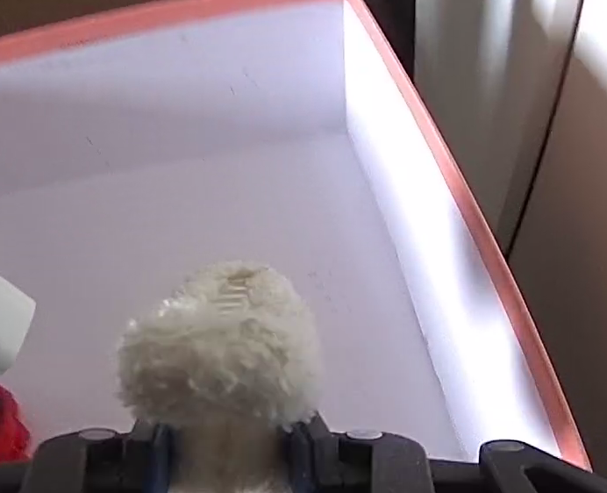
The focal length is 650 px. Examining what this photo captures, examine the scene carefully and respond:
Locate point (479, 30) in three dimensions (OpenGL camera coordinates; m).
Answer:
(0.160, 0.190, -0.543)

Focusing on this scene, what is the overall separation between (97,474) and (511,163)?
0.495 metres

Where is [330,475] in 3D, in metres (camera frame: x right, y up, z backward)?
(0.004, -0.033, -0.091)

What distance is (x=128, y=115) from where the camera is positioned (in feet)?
1.236

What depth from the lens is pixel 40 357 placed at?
12.74 inches

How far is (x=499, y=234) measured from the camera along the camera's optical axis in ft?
1.941

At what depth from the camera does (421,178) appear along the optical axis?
10.85 inches

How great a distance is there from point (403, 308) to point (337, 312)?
0.114ft

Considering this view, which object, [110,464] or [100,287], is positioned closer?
[110,464]

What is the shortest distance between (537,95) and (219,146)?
23.9cm

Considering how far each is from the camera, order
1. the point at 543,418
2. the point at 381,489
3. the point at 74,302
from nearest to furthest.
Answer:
the point at 381,489 < the point at 543,418 < the point at 74,302

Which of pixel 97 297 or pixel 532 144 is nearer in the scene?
pixel 97 297

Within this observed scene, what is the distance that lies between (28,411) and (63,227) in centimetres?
12.5

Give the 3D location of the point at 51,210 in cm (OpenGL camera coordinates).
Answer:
(-15.9, 2.3, -39.0)

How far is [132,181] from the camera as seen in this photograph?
1.317 ft

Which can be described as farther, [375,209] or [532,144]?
[532,144]

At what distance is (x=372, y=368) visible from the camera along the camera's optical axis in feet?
1.028

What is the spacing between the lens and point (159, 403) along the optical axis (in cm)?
10.4

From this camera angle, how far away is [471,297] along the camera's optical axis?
23.9 cm

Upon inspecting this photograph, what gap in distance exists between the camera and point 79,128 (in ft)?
1.234

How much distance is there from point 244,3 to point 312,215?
12.7 centimetres

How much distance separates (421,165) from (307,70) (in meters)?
0.139

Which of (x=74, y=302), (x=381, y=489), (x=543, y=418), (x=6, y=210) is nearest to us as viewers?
(x=381, y=489)
